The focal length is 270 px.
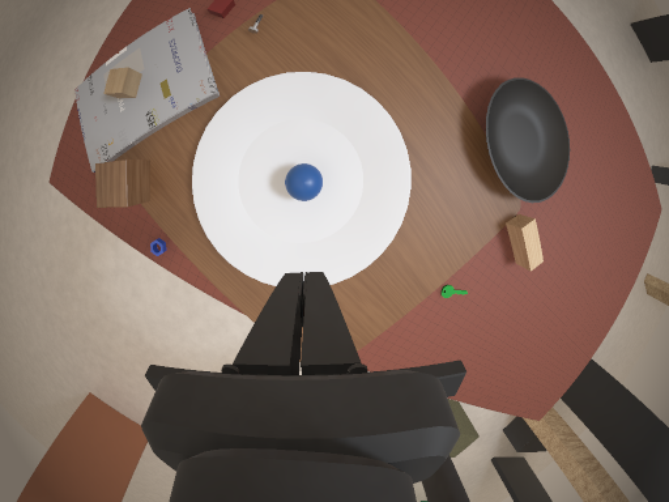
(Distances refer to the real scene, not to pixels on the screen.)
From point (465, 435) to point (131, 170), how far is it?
151.7 centimetres

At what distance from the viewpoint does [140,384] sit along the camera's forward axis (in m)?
1.106

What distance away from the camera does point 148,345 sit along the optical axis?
1039mm

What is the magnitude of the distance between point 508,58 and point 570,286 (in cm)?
42.5

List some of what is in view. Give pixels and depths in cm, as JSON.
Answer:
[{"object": "plate", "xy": [288, 137], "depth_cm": 28.2}, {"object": "ball", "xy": [303, 182], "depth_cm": 25.9}, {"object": "bolt", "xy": [256, 24], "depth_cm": 23.3}, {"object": "key", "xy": [450, 290], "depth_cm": 35.7}, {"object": "cube", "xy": [123, 183], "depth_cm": 23.1}, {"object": "book", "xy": [158, 93], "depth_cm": 23.9}]

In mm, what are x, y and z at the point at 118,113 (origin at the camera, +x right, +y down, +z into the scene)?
(-272, -173, 237)

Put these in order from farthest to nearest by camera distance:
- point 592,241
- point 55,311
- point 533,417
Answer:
point 55,311 > point 533,417 > point 592,241

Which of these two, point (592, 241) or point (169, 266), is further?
point (592, 241)

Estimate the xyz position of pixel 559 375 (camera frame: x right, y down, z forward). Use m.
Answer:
(0.569, 0.315, 0.473)

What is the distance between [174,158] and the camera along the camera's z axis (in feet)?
0.911

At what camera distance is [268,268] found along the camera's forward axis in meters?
0.312

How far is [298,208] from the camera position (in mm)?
305

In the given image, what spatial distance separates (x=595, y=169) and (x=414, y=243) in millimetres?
411

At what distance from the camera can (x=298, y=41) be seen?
0.826 feet

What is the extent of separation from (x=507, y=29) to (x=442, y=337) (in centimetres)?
49.3

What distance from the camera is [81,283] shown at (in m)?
0.922

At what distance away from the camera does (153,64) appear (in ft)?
0.740
